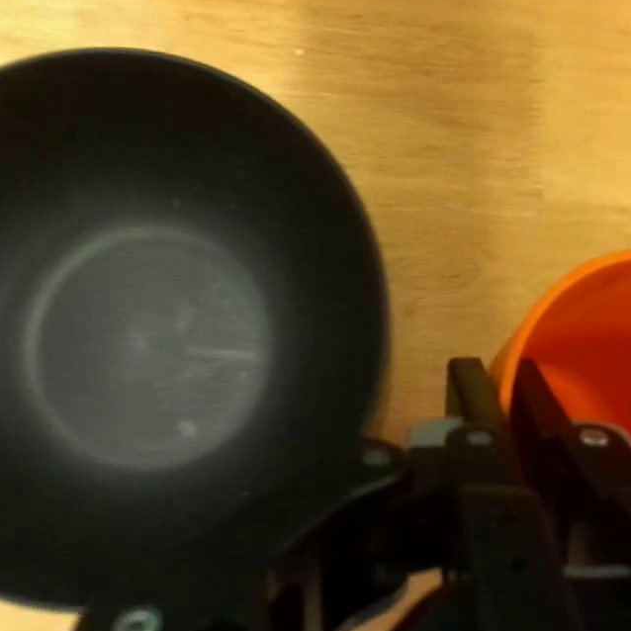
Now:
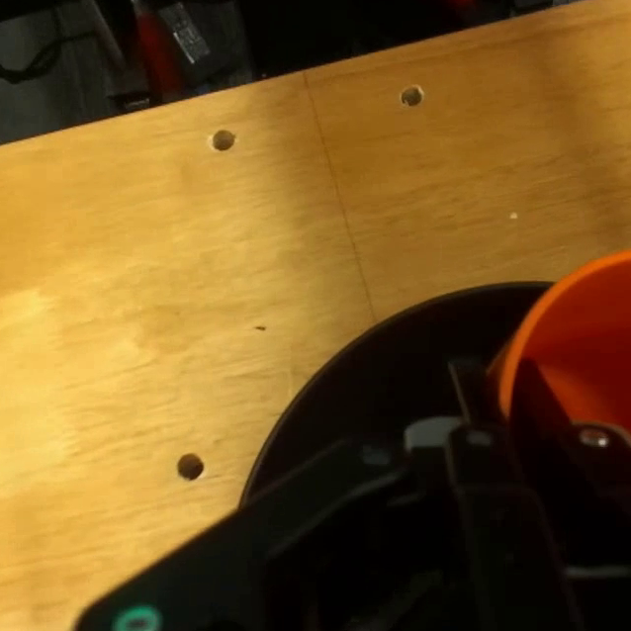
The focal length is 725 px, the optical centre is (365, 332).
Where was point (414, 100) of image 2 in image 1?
out of view
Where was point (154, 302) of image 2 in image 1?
out of view
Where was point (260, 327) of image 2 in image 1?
hidden
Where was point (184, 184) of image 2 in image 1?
out of view
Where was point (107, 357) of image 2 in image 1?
out of view
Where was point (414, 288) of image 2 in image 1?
hidden
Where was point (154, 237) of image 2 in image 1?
out of view
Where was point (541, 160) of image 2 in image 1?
[347, 11]
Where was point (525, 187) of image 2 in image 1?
[321, 30]
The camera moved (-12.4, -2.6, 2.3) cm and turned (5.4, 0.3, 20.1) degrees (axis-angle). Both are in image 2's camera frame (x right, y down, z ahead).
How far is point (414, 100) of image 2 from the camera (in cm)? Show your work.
Same point in image 1: out of view, so can't triangulate
Depth by eye ≈ 31.0 cm
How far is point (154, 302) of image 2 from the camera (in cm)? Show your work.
Same point in image 1: out of view, so can't triangulate
Depth by eye ≈ 28.9 cm
